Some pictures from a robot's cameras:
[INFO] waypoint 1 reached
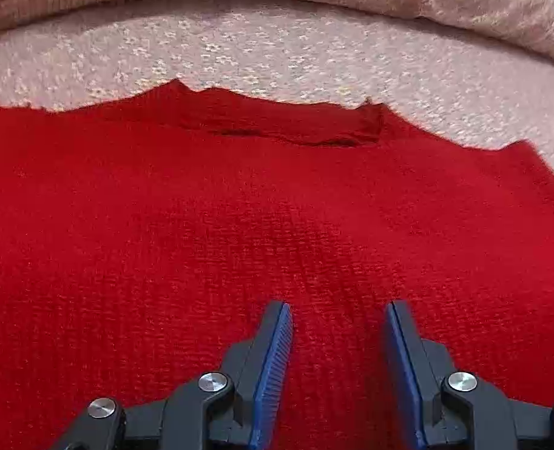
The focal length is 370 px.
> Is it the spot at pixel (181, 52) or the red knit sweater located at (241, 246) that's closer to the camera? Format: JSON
{"answer": "red knit sweater located at (241, 246)"}
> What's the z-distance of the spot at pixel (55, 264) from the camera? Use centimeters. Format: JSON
{"answer_cm": 12.2}
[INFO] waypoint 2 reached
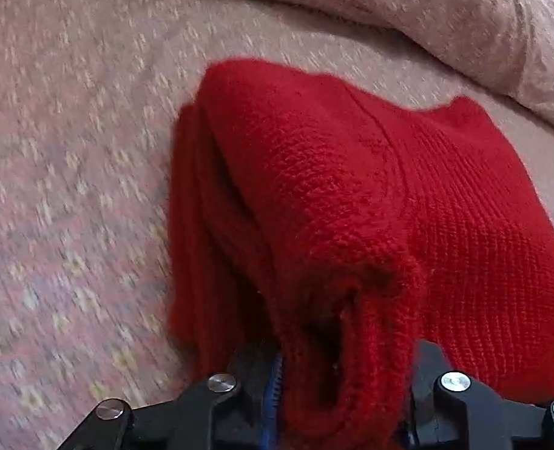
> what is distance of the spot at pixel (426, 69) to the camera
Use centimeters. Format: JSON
{"answer_cm": 40.4}
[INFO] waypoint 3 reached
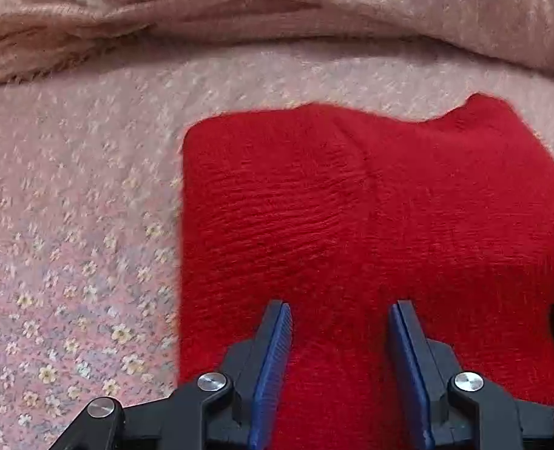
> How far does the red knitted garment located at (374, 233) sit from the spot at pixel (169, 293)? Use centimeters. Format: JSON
{"answer_cm": 11.8}
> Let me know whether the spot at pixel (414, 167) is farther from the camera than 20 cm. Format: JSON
{"answer": false}
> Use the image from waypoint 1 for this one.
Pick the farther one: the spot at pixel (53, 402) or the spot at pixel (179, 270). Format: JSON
{"answer": "spot at pixel (179, 270)"}
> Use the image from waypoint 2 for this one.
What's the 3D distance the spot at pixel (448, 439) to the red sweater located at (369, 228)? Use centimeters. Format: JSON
{"answer_cm": 5.1}
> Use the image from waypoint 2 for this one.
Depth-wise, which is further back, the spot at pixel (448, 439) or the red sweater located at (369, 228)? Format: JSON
{"answer": "red sweater located at (369, 228)"}
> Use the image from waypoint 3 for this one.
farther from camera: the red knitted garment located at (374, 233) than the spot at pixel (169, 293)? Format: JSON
{"answer": false}
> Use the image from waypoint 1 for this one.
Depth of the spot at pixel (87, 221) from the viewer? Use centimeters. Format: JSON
{"answer_cm": 14.2}
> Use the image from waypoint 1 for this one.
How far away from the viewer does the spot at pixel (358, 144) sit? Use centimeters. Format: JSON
{"answer_cm": 22.7}
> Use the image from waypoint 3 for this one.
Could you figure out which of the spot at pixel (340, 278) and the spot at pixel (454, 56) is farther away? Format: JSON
{"answer": "spot at pixel (454, 56)"}
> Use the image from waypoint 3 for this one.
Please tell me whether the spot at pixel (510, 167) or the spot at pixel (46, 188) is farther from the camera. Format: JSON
{"answer": "spot at pixel (46, 188)"}
